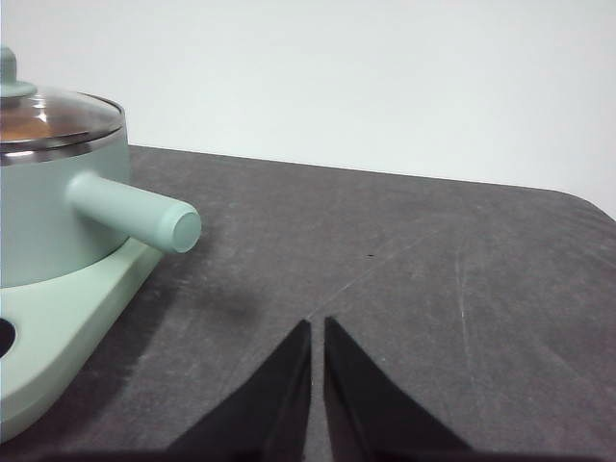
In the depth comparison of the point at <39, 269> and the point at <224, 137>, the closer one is the point at <39, 269>.
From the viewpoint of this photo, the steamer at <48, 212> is 27 cm away.
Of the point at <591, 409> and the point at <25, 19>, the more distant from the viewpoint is the point at <25, 19>.
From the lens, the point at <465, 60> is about 63 cm away.
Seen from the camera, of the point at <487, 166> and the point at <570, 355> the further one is the point at <487, 166>.
